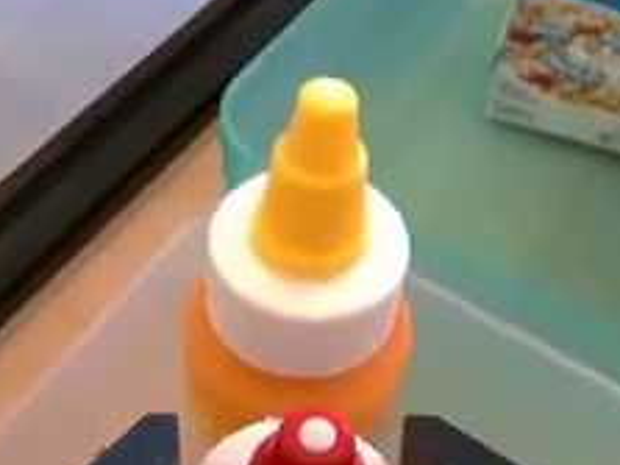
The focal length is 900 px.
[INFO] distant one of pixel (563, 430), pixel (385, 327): pixel (563, 430)
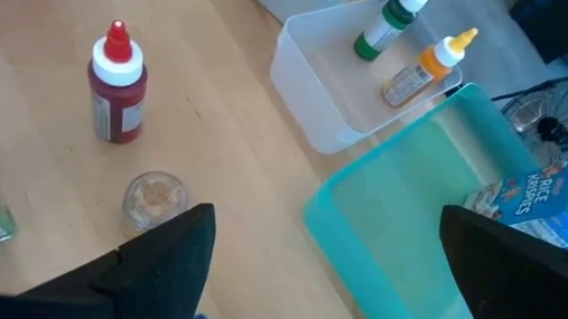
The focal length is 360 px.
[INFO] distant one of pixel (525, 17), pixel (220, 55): pixel (525, 17)
